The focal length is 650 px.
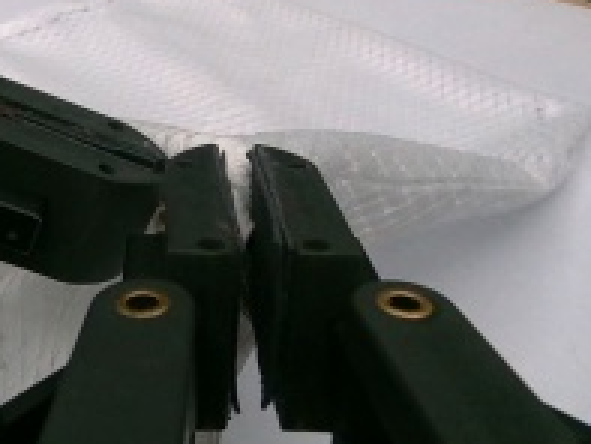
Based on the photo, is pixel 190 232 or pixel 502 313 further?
pixel 502 313

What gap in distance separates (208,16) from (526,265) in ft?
0.720

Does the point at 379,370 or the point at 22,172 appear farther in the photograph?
the point at 22,172

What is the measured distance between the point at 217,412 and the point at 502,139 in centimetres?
26.5

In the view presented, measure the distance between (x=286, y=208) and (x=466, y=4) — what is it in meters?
0.389

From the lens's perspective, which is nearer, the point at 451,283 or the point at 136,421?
the point at 136,421

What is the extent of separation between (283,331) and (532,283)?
7.45 inches

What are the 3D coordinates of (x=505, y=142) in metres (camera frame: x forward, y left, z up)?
(0.313, -0.093, 0.037)

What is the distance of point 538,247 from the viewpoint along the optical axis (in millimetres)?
265

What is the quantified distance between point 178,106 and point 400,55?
5.11 inches

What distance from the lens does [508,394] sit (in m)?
0.061

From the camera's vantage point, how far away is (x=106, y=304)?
69 mm

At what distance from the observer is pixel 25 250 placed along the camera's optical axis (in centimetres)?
11.7

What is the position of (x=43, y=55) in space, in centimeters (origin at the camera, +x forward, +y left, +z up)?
(31.6, 13.0, 8.6)

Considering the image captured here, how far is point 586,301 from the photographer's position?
9.74 inches

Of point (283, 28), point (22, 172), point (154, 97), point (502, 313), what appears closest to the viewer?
point (22, 172)

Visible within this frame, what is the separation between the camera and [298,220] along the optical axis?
0.086 metres

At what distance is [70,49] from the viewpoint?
324mm

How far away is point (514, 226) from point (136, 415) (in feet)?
0.779

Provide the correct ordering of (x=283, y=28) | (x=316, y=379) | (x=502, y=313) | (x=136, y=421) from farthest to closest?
(x=283, y=28) → (x=502, y=313) → (x=316, y=379) → (x=136, y=421)

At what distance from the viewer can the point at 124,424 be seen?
5.4cm

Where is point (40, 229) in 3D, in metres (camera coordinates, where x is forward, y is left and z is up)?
(0.117, 0.048, -0.002)

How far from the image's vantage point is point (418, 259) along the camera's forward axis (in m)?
0.249
